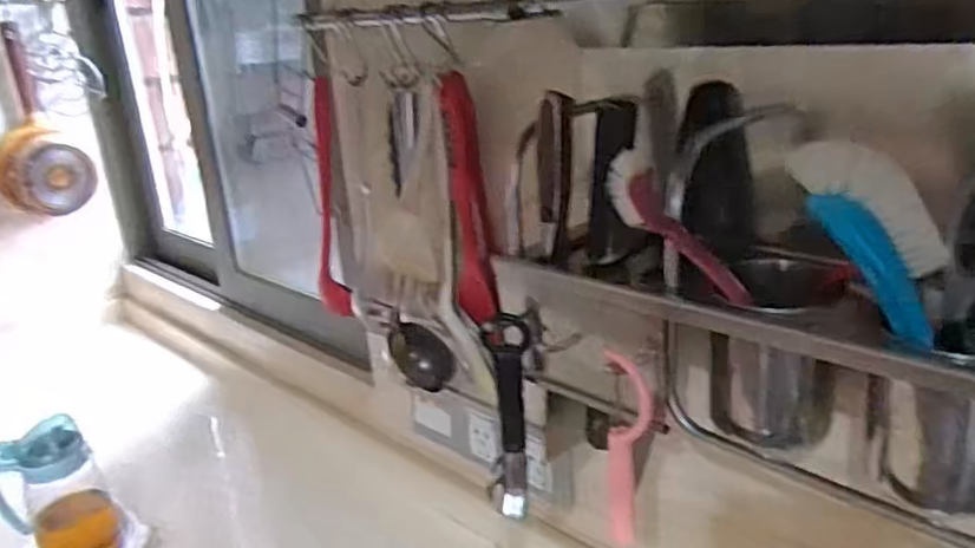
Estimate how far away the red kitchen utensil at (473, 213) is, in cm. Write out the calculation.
Edges: (457, 71), (481, 325)
Physical size ≈ 24.4 cm
Apparent size = √((481 − 457)² + (325 − 71)²) = 255 px
Focal length ≈ 750 px
Distance from the camera = focal length × physical size / apparent size = 750 × 24.4 / 255 = 71.8 cm
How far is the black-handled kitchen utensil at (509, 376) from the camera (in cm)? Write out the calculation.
Edges: (505, 312), (505, 516)
Physical size ≈ 16.6 cm
Apparent size = 516 − 312 = 204 px
Distance from the camera = focal length × physical size / apparent size = 750 × 16.6 / 204 = 61.0 cm
